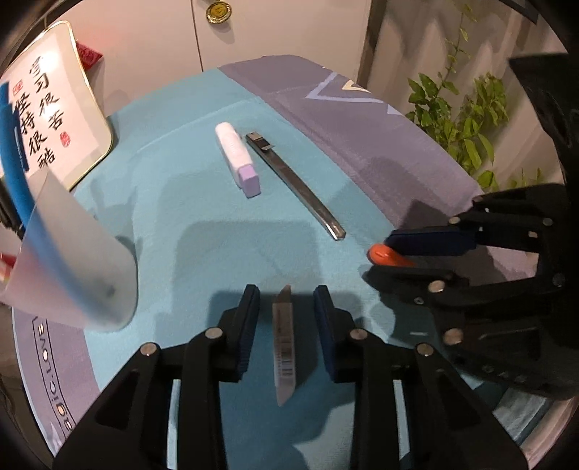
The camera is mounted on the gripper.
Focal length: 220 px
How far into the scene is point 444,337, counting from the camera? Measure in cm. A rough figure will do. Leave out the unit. 6
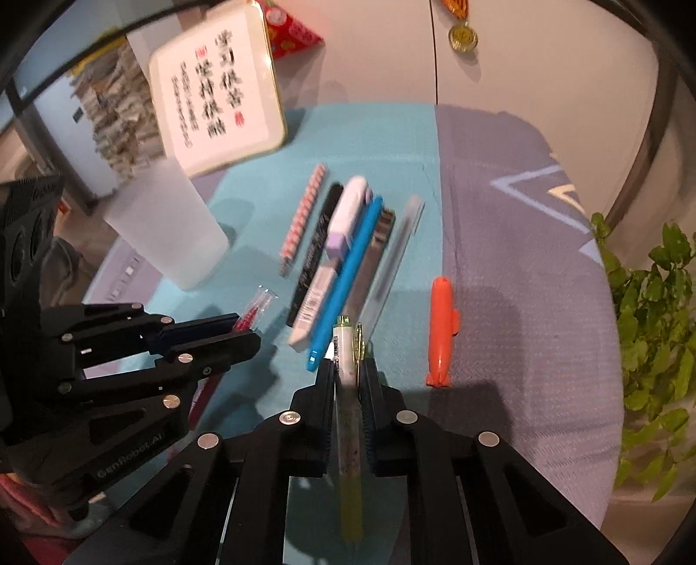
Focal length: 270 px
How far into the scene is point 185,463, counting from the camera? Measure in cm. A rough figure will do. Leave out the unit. 5
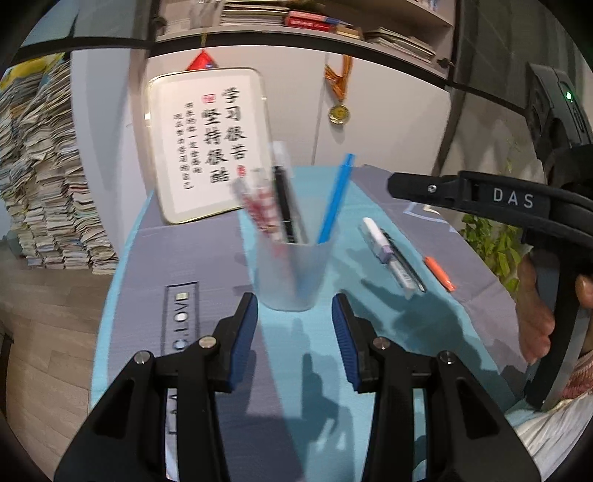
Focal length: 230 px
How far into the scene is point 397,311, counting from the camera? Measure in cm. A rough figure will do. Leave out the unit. 24
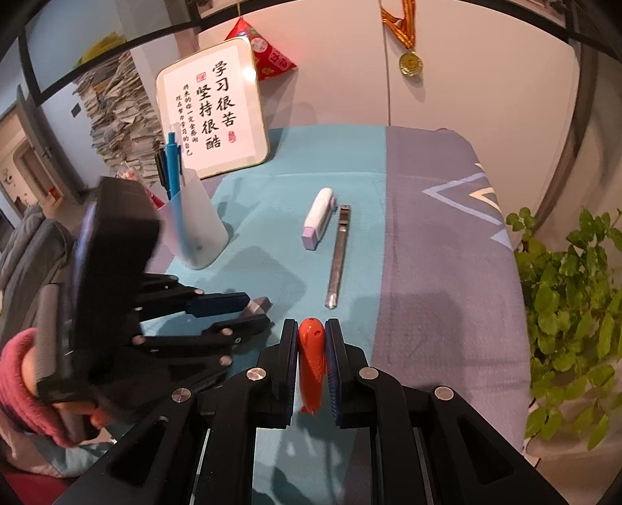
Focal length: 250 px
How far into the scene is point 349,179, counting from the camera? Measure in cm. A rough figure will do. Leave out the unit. 32
